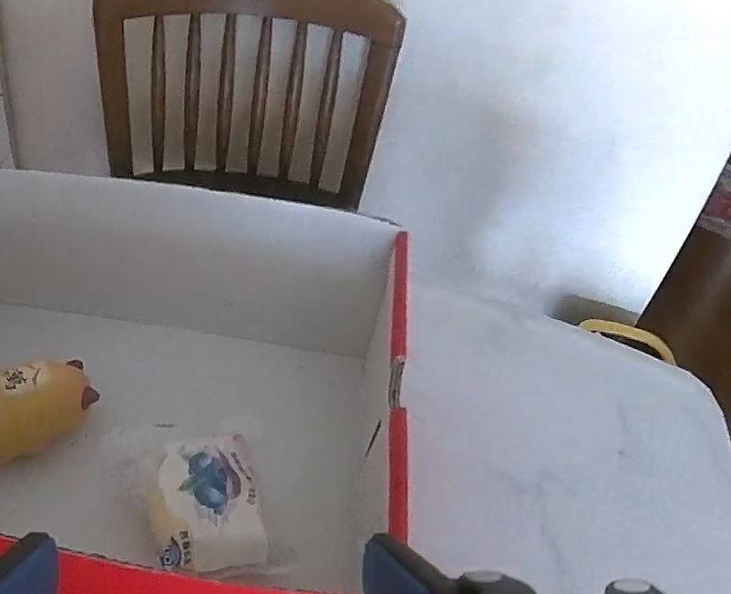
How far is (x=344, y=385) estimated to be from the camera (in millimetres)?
411

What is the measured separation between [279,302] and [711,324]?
183.0cm

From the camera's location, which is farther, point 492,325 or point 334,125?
point 334,125

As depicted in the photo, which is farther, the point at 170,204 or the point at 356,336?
the point at 356,336

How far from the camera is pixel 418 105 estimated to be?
107.8cm

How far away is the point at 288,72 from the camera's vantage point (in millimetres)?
1015

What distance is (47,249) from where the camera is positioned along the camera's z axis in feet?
1.22

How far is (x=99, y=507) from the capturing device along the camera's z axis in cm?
31.8

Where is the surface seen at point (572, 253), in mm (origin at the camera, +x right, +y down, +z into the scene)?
(390, -87, 1232)

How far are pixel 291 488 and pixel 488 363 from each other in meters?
0.17

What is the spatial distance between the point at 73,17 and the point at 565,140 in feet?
2.74

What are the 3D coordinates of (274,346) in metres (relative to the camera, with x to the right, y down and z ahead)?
(-0.057, 0.031, 0.422)

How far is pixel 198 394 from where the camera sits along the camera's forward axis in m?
0.39

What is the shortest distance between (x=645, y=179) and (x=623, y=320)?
32.8 centimetres

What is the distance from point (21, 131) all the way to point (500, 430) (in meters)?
1.11

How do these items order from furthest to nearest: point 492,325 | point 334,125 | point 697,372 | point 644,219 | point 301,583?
point 697,372
point 644,219
point 334,125
point 492,325
point 301,583

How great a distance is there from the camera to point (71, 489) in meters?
0.32

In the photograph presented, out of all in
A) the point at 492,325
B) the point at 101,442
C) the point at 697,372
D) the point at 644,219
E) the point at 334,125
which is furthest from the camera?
the point at 697,372

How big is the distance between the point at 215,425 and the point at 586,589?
0.774ft

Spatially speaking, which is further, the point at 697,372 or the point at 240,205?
the point at 697,372

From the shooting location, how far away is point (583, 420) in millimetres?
439

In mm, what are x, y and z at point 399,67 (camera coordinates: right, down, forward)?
(66, -362, 1037)

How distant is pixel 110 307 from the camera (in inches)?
15.91
